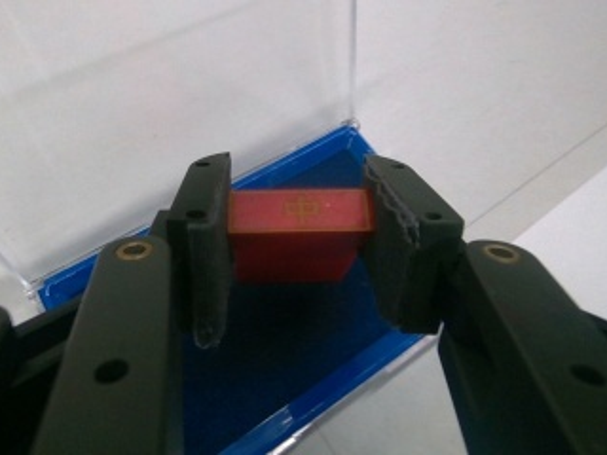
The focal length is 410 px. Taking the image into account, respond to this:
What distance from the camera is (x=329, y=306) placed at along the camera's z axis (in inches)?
5.54

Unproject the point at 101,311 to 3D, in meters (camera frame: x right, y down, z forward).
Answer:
(-0.030, 0.013, 0.059)

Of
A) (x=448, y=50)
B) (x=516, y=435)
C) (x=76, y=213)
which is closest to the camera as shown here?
(x=516, y=435)

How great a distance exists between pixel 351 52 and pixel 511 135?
87mm

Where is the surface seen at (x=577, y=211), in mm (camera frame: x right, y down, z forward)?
(118, -7, 189)

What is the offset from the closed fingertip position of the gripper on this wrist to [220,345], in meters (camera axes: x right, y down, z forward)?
(-0.022, 0.043, 0.022)

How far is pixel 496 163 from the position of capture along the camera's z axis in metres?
0.194

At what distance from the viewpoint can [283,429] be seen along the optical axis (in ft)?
0.401

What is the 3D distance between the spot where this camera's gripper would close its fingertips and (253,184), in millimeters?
47

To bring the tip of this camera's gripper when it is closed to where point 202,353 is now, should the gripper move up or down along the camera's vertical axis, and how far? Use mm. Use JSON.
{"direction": "down", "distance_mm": 45}

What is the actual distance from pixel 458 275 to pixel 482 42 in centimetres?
19.4

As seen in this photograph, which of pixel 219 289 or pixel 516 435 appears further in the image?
pixel 219 289

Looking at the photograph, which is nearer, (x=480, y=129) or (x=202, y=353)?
(x=202, y=353)

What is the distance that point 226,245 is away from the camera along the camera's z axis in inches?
3.76

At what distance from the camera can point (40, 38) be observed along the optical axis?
0.187m

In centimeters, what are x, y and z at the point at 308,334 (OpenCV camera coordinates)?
(0.1, 3.5, 13.6)

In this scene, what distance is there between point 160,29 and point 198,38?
0.020m

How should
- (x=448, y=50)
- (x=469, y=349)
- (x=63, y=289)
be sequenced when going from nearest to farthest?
(x=469, y=349) → (x=63, y=289) → (x=448, y=50)

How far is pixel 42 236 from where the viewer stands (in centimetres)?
14.9

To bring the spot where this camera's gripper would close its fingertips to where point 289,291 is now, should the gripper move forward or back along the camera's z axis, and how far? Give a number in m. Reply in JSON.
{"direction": "forward", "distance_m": 0.033}

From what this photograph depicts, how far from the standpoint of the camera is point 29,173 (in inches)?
6.25

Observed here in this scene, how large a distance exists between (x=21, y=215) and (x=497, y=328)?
165 mm

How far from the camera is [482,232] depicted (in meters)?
0.178

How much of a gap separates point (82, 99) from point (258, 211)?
0.128 metres

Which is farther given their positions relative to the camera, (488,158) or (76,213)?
(488,158)

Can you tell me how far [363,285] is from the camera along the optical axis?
0.146 metres

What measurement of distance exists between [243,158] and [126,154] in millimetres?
50
